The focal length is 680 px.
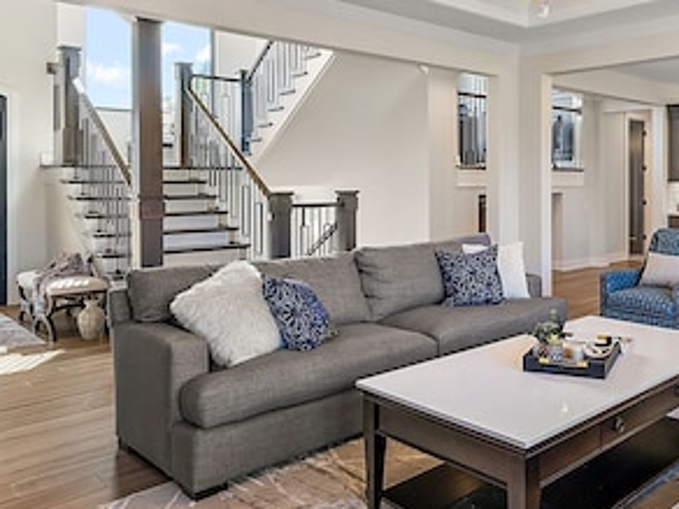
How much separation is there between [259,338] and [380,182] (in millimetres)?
5182

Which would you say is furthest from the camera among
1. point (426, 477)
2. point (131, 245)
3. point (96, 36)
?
point (96, 36)

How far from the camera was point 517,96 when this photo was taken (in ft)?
21.9

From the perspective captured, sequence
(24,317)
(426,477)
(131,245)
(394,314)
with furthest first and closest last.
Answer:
(24,317), (131,245), (394,314), (426,477)

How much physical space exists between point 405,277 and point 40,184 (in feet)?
18.4

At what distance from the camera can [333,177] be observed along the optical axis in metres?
8.70

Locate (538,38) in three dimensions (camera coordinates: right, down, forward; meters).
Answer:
(1.91, -2.10, 6.15)

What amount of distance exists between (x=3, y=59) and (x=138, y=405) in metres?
6.05

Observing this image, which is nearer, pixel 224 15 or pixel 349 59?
pixel 224 15

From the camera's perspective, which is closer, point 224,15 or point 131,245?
point 224,15

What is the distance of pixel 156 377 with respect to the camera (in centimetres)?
331

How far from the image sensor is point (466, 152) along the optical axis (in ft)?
28.8

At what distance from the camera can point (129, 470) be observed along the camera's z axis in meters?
3.51

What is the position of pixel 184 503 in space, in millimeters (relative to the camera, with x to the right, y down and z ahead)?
(-588, 1001, 3122)

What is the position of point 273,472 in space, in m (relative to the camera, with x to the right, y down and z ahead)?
(-0.26, 0.97, 3.32)

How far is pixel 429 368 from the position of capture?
3.01m

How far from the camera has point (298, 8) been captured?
16.8 feet

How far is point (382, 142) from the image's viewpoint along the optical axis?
833 cm

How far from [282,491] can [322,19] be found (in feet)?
11.6

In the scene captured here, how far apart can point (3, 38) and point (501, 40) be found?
214 inches

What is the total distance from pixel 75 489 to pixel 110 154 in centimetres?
422

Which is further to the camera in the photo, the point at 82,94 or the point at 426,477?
the point at 82,94

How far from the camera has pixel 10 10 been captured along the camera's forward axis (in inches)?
321
